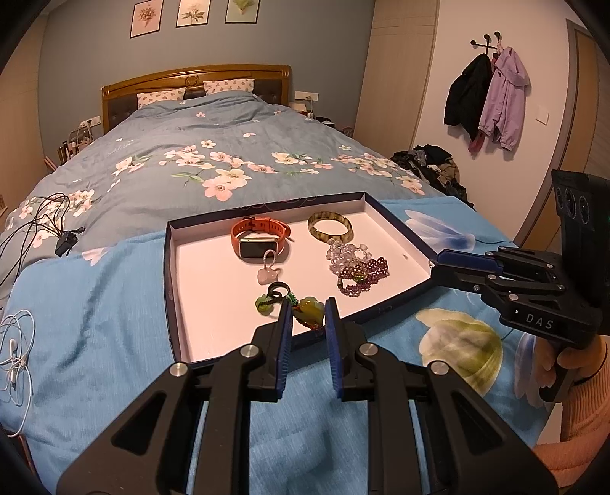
Q: What distance separates the point at [278, 128] from the camera? Tell me briefly.
A: Depth: 117.8 cm.
Q: What distance separates the point at [257, 178] from the camera? Tell me briefly.
A: Depth: 57.5 cm.
Q: What distance separates the point at [125, 326] from the camera? Tell me briefly.
A: Depth: 16.6 cm.
